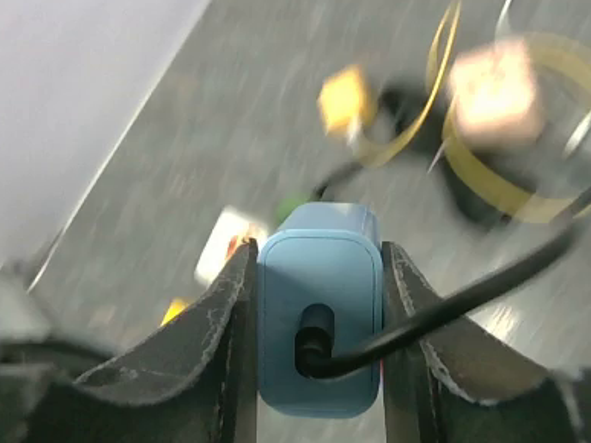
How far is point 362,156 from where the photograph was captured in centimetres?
55.1

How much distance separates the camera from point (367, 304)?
0.129 meters

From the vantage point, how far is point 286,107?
0.621m

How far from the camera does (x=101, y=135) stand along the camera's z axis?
81.7 centimetres

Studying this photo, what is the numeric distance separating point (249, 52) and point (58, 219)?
14.70 inches

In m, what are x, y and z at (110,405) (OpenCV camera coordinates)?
(-0.013, 0.013, 0.045)

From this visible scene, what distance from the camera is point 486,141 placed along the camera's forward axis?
46.0 cm

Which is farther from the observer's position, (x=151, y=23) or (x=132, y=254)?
(x=151, y=23)

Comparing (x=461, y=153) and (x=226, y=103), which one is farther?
(x=226, y=103)

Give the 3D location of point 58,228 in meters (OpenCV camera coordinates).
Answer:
(-0.325, 0.008, 0.843)

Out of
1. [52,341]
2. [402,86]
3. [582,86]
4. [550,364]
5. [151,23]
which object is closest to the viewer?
[52,341]

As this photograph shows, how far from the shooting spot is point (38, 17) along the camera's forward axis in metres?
0.686

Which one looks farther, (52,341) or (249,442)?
(52,341)

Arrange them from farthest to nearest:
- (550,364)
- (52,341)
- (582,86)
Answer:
(582,86) > (550,364) > (52,341)

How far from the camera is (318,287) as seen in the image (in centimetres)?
13.0

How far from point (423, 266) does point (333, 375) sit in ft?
1.283

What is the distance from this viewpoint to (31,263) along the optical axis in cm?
83.1

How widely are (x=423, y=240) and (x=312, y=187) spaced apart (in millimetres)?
129

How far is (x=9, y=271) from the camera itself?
81.9 centimetres

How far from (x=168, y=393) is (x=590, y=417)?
0.043m

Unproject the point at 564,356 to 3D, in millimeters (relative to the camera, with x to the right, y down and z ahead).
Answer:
(190, 95, 418)

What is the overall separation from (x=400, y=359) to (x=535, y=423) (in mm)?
50

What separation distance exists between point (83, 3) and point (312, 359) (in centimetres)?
70.4
